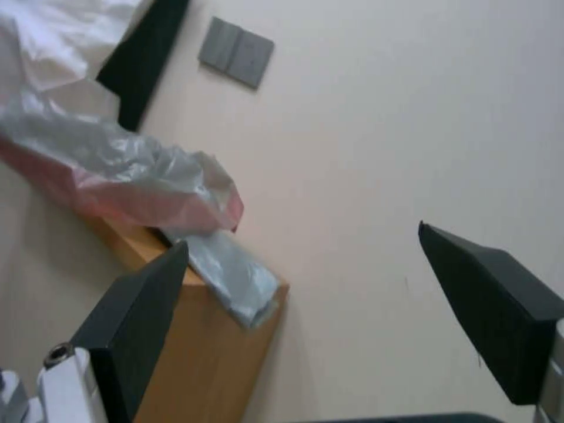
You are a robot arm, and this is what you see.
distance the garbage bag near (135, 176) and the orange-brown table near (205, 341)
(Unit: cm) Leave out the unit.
14.3
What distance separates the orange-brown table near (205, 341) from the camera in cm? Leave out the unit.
29.4
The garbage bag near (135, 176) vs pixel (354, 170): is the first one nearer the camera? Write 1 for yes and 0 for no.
1
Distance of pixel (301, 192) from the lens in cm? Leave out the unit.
56.0
